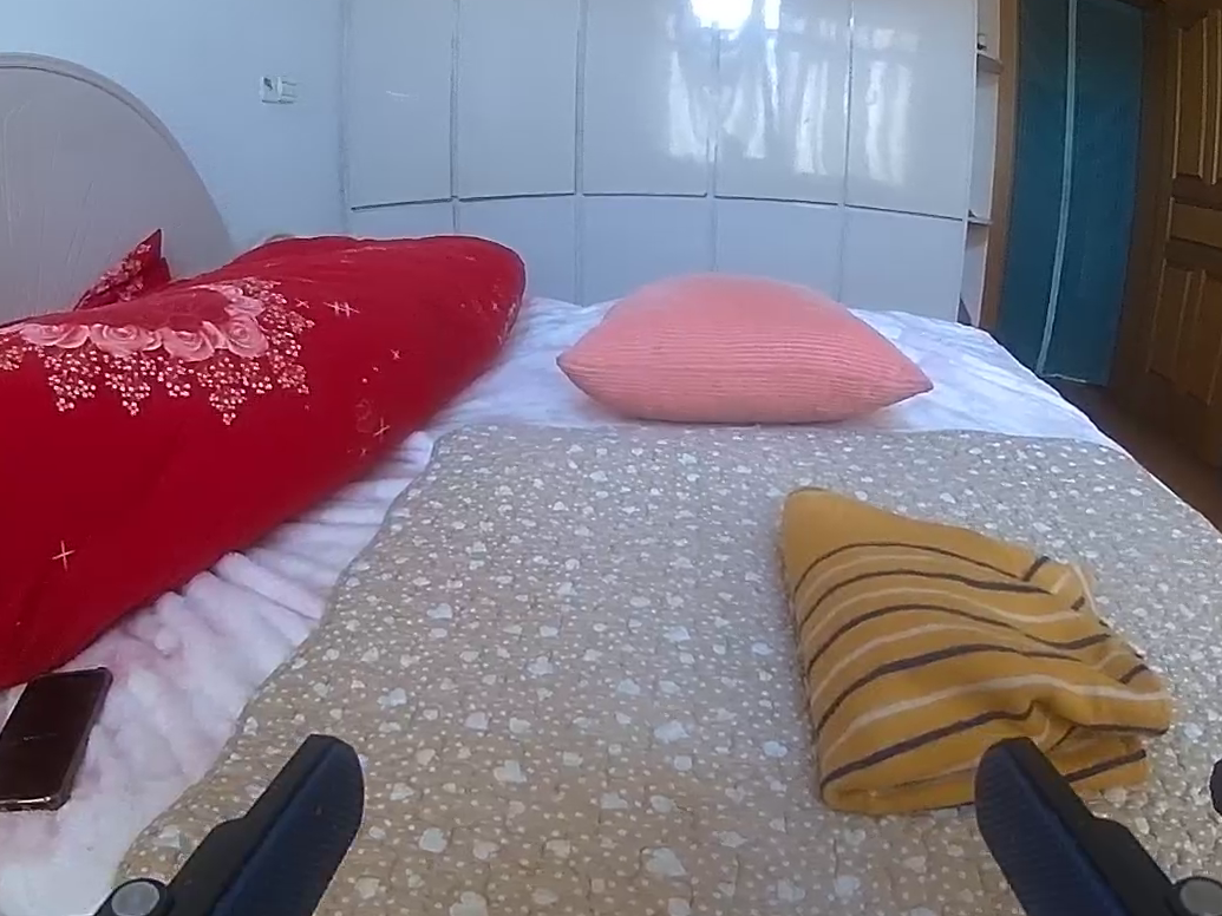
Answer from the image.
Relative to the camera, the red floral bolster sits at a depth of 39.1 centimetres.
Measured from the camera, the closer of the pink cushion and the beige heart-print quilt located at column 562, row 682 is the beige heart-print quilt.
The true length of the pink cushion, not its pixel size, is 38.3 centimetres.
